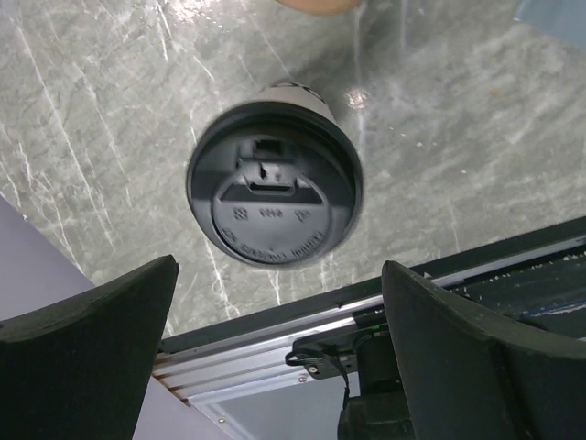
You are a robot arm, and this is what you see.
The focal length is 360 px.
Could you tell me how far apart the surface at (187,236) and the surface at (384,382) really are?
The Euclidean distance from the surface at (187,236) to the surface at (384,382) measures 23.0 cm.
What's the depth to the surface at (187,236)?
From the viewpoint of this photo, the surface at (187,236) is 33.9 cm away.
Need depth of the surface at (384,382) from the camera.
The surface at (384,382) lies at roughly 33.4 cm from the camera.
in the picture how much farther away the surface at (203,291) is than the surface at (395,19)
The extra depth of the surface at (203,291) over the surface at (395,19) is 15.3 cm.
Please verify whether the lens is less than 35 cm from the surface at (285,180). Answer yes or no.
yes
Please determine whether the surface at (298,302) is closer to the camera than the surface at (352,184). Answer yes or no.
no
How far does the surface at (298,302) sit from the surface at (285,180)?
The direct distance between the surface at (285,180) and the surface at (298,302) works out to 24.1 cm.
